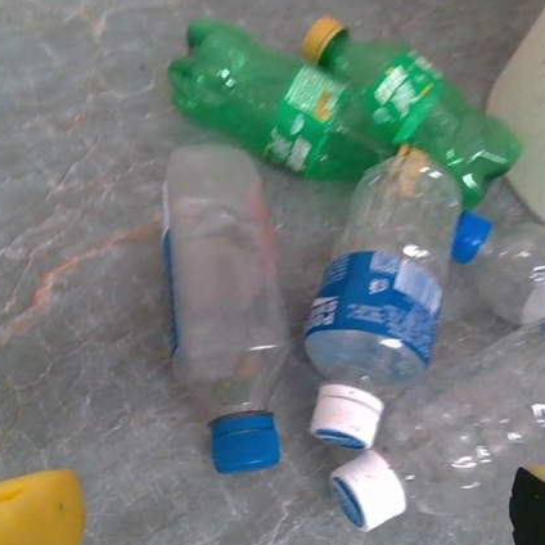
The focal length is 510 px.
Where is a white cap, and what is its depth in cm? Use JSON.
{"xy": [366, 489], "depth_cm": 21.9}
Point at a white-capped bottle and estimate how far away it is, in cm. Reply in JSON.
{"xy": [375, 306], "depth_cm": 23.5}
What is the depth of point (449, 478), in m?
0.225
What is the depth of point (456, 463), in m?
0.227
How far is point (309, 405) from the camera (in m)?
0.272
